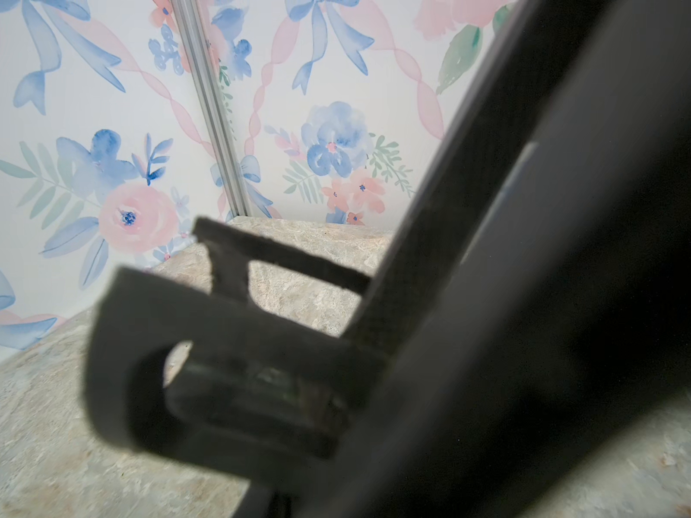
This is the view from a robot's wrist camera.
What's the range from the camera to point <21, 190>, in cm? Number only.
38.0

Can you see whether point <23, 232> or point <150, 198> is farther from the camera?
point <150, 198>

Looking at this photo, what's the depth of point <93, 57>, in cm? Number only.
44.1

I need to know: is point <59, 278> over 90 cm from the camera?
Nope.

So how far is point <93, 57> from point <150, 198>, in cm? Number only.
21.2

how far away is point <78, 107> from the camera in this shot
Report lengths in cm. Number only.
42.8

